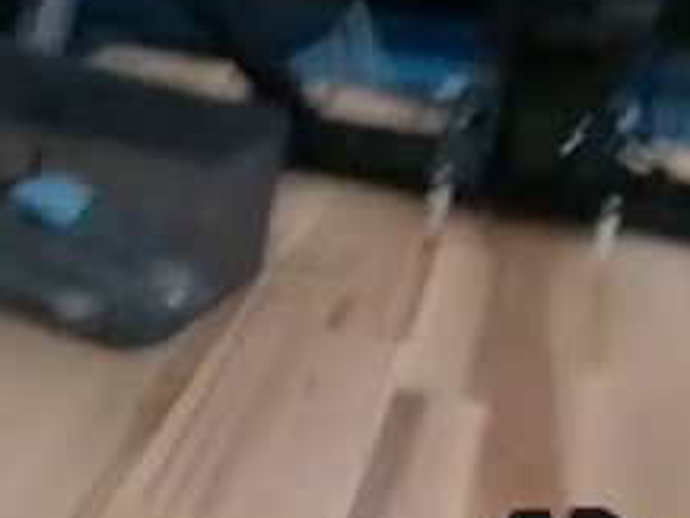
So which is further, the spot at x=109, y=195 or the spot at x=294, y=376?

The spot at x=109, y=195.

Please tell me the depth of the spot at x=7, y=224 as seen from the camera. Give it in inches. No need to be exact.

Approx. 21 inches.

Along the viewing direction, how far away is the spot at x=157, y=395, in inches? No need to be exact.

Approx. 18 inches.

